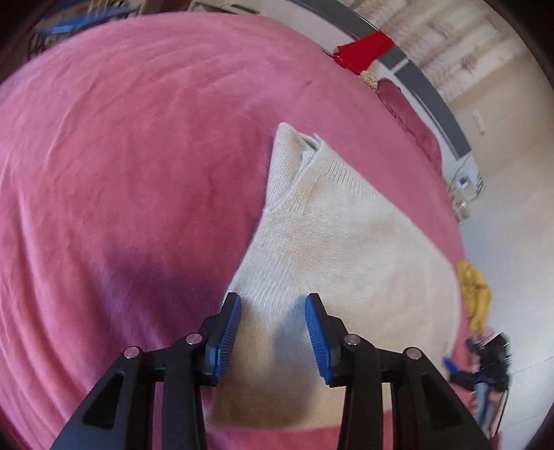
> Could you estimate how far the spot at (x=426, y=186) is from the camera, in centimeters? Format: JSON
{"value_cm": 55.8}
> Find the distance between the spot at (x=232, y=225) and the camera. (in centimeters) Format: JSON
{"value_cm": 14.4}
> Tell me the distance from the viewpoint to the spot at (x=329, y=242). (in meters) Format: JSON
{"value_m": 0.164}
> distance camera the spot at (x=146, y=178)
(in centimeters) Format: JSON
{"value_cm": 12.4}
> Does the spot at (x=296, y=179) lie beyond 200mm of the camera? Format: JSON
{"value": false}
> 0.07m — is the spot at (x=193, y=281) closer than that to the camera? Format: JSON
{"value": false}
